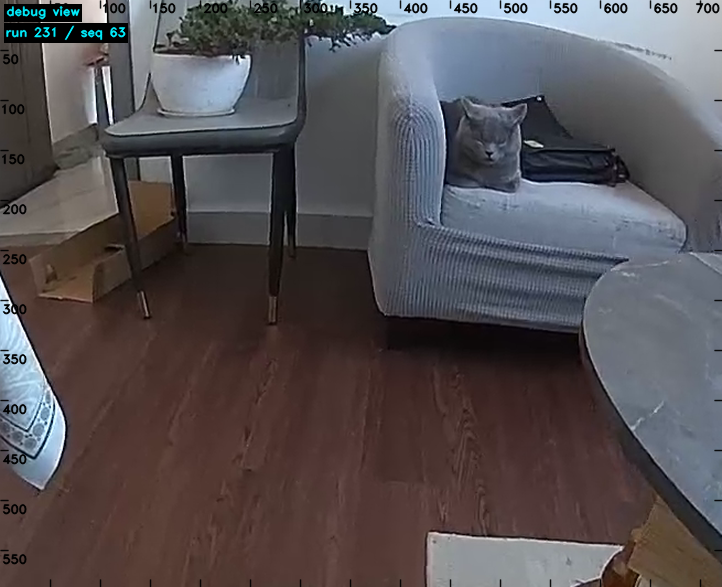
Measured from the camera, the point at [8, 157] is 2.42 metres away.
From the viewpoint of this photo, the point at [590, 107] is 1.51 metres away.
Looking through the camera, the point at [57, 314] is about 1.53 metres away.
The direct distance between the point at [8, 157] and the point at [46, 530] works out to 2.02 metres.
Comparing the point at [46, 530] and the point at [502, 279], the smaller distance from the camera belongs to the point at [46, 530].
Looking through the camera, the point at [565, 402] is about 1.27 metres away.
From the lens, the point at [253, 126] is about 1.34 metres away.
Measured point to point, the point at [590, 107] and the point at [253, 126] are 0.77 metres apart.
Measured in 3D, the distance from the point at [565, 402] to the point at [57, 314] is 1.17 metres.
